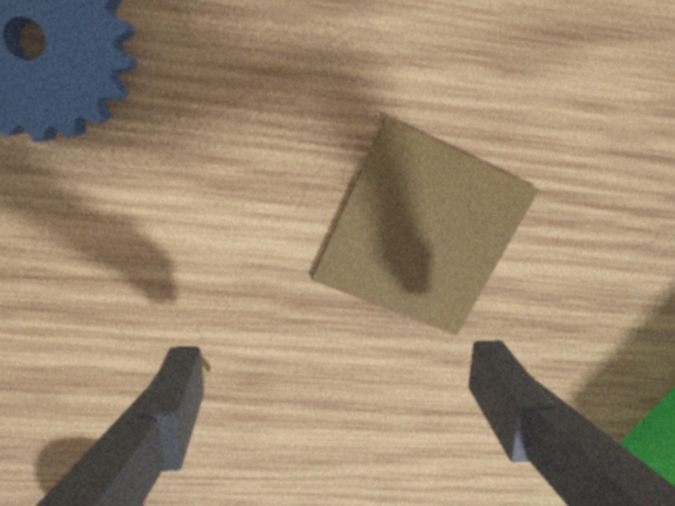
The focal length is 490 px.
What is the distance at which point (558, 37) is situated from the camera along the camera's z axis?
15.0 cm

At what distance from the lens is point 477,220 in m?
0.161

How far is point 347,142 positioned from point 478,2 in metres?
0.054

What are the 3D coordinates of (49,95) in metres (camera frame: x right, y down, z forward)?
(-0.076, -0.041, 0.126)

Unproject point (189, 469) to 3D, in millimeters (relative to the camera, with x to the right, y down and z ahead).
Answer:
(-55, 80, 177)

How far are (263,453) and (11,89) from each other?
14.1cm

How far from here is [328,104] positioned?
14.6 centimetres

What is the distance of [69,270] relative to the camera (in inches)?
5.88

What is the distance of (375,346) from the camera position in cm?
17.3

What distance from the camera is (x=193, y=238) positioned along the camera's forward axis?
5.99 inches

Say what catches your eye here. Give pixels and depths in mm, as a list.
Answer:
- tile (422, 229): 159 mm

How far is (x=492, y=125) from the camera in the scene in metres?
0.155

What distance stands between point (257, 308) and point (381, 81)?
3.19 inches

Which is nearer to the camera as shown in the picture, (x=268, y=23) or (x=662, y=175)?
(x=268, y=23)

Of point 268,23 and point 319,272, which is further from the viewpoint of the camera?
point 319,272

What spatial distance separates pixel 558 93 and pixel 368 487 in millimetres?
155

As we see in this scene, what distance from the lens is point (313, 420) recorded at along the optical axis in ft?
0.585
